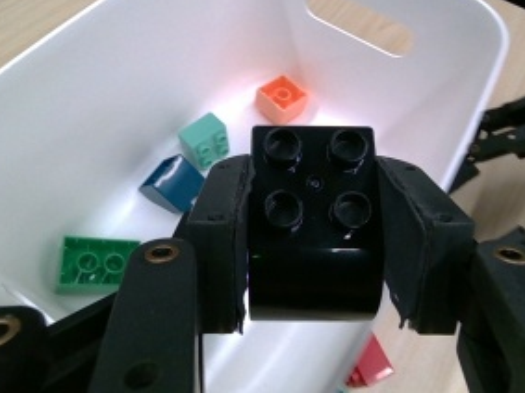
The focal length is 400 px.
If the orange block at (281, 99) were picked up and set down at the white bin at (19, 173), it would have traveled across the image to the left.
the depth move for the white bin at (19, 173) to reach the orange block at (281, 99), relative to the camera, is farther
In image terms, the vertical direction the white bin at (19, 173) must move to reach the orange block at (281, 99) is up.
